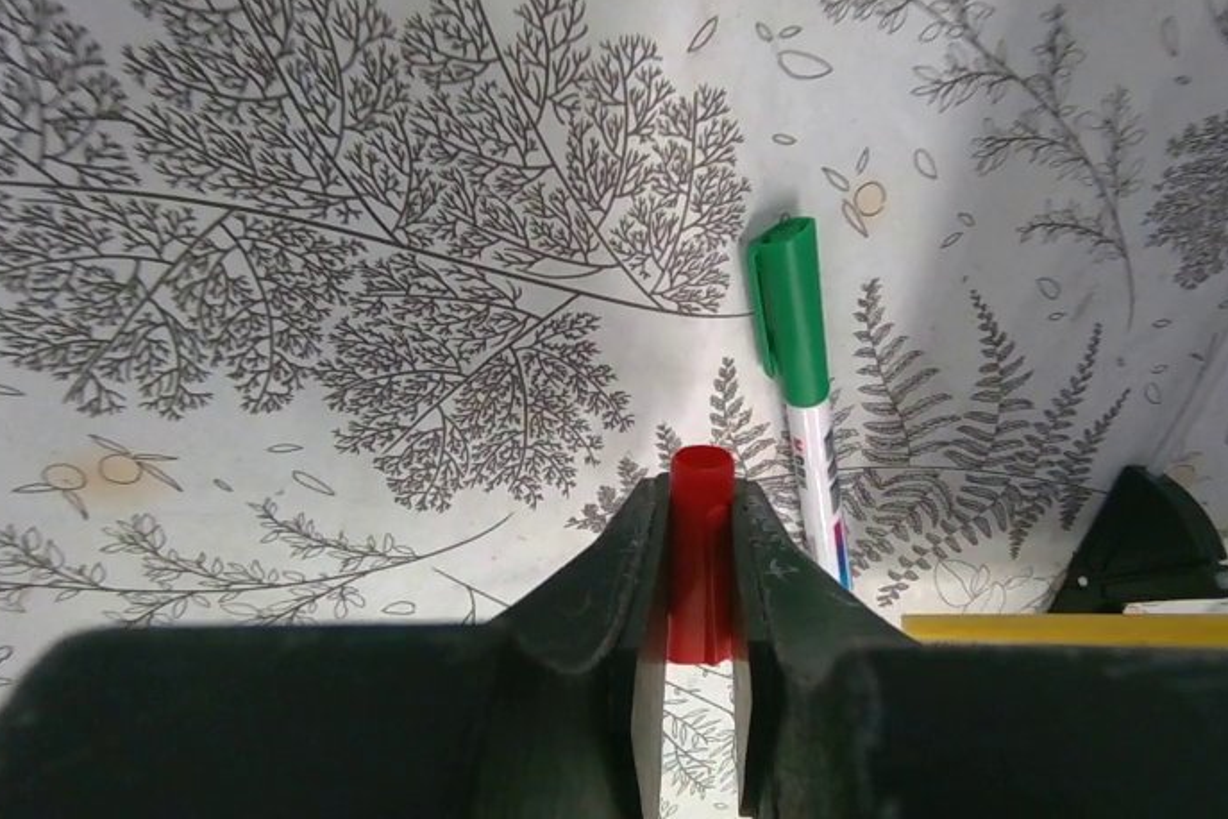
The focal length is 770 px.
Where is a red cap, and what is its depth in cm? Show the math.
Location: (703, 469)
Edge pixels: (701, 446), (701, 662)
Span in the image = 662 - 446 = 216 px
Physical span ≈ 3.6 cm
Depth = focal length × physical span / span in the image = 770 × 3.6 / 216 = 12.8 cm
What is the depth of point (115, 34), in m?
0.114
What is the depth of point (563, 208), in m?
0.146
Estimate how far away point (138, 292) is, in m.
0.131
